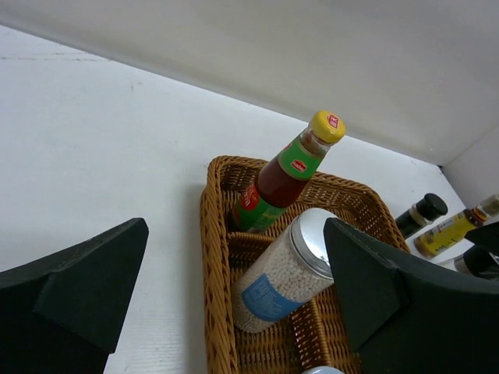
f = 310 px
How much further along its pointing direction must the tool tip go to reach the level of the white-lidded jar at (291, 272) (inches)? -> Around 0.8in.
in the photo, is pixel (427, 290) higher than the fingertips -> No.
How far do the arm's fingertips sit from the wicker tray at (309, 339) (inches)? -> Around 8.6in.
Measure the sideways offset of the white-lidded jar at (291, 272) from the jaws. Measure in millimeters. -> 42mm to the right.
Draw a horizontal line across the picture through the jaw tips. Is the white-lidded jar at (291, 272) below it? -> Yes.
